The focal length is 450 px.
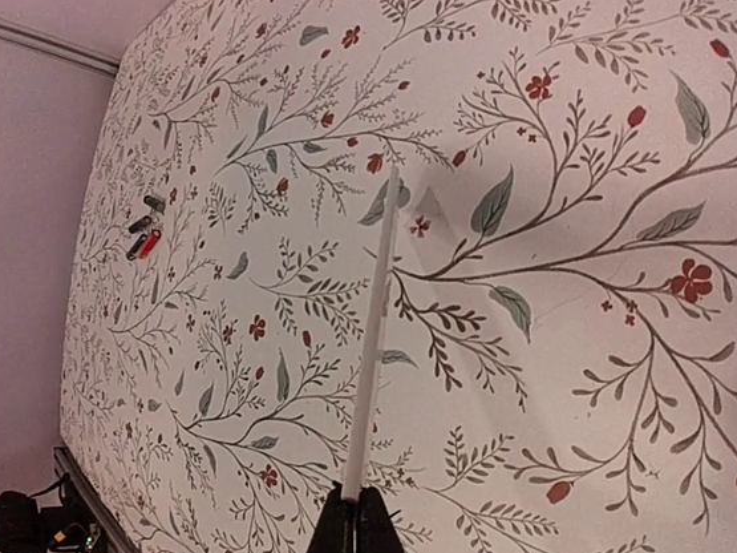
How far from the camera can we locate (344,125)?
0.26m

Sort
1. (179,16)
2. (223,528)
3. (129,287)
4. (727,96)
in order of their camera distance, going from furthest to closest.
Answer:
1. (179,16)
2. (129,287)
3. (223,528)
4. (727,96)

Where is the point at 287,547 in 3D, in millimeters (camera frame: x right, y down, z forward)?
(-48, 167, 243)

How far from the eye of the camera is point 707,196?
0.13 metres

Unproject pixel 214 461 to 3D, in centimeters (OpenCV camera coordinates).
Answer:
(-11.3, 13.7, 30.2)

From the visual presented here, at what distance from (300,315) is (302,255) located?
0.04 m

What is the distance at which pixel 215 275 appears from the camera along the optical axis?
0.33 meters

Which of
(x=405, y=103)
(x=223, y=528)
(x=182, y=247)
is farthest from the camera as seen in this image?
(x=182, y=247)

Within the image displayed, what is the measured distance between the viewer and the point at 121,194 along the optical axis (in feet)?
1.70

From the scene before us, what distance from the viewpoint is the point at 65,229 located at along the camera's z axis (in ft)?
2.23

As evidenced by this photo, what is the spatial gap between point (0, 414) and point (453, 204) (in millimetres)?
819

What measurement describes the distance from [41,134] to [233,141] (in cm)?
57.0

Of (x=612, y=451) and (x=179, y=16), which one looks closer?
(x=612, y=451)

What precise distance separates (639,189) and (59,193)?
839mm

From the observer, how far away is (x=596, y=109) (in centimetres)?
16.4

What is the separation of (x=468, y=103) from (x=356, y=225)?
0.09 m

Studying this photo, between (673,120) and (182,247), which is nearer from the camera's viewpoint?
(673,120)

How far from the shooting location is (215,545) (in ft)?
0.96

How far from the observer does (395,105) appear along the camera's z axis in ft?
0.77

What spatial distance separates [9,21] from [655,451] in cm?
97.6

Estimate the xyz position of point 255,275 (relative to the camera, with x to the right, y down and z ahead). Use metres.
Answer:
(-0.075, 0.000, 0.295)

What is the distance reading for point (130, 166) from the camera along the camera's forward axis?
19.94 inches

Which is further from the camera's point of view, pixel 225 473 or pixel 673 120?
pixel 225 473
